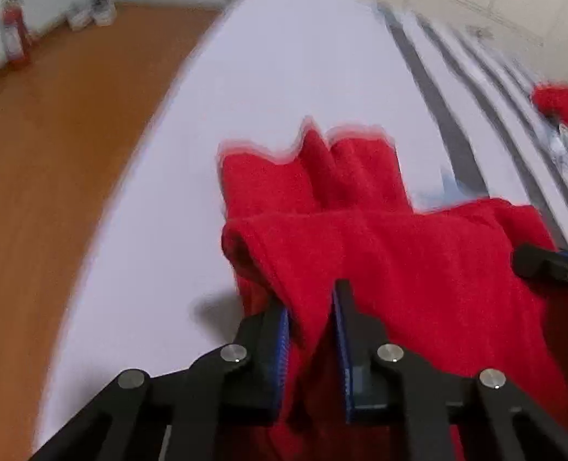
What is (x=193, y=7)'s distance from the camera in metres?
1.639

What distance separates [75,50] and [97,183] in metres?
0.931

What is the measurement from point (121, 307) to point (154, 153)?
0.126 meters

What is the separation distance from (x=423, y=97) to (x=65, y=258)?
0.805 meters

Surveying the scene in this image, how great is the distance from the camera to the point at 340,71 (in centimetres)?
36.9

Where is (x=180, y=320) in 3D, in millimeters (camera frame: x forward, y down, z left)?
(173, 50, 57)

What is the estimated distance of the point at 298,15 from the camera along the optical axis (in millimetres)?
480

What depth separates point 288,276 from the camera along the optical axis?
0.109 m

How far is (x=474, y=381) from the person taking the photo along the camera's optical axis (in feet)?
0.212

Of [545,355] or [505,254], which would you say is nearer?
[545,355]

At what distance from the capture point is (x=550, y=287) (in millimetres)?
134

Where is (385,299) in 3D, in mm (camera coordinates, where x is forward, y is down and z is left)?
(128, 28, -40)

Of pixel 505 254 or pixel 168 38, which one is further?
pixel 168 38

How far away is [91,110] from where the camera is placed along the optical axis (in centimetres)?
98.1

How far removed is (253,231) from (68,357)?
0.439ft

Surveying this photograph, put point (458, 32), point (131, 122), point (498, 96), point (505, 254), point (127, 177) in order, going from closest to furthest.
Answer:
point (505, 254) → point (127, 177) → point (498, 96) → point (458, 32) → point (131, 122)

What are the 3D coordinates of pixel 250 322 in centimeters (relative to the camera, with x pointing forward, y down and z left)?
(9.5, 2.7, 1.0)

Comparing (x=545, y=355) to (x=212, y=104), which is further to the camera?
(x=212, y=104)

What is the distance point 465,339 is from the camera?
0.125m

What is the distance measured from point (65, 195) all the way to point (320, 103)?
2.581ft

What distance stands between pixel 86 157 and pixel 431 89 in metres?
0.925

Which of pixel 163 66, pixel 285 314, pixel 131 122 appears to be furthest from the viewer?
pixel 163 66

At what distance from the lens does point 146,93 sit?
108.5 centimetres
